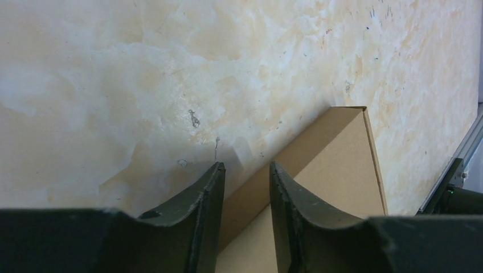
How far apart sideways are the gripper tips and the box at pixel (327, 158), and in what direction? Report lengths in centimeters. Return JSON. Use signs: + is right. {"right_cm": 5.7}
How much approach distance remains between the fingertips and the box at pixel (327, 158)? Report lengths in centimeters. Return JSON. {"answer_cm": 1.6}
